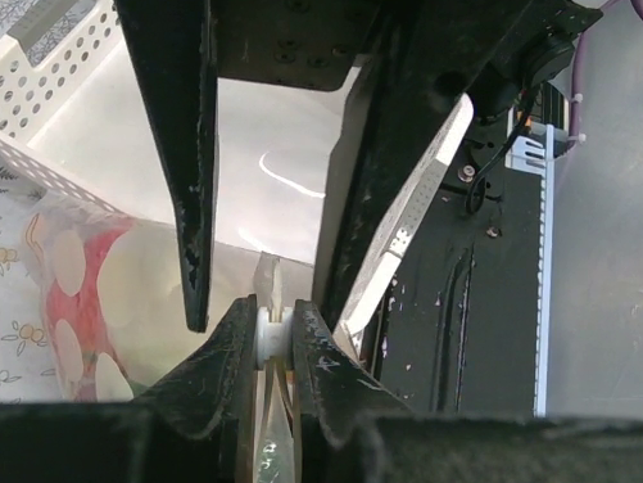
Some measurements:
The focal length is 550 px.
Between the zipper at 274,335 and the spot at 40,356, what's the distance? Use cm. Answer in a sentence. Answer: I get 29.9 cm.
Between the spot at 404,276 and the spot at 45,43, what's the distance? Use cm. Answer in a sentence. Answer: I get 35.3 cm.
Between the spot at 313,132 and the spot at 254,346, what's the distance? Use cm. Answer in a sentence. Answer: I get 36.8 cm.
